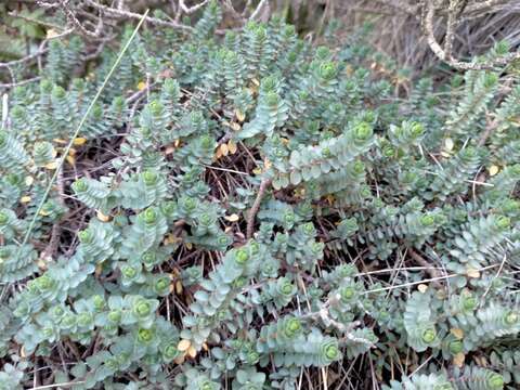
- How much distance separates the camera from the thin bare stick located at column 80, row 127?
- Depth: 74.3 cm.
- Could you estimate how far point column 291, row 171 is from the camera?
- The depth is 69.6 cm.
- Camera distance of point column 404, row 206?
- Approximately 73.2 cm.
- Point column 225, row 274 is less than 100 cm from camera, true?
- yes
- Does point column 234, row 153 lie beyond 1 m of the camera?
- no
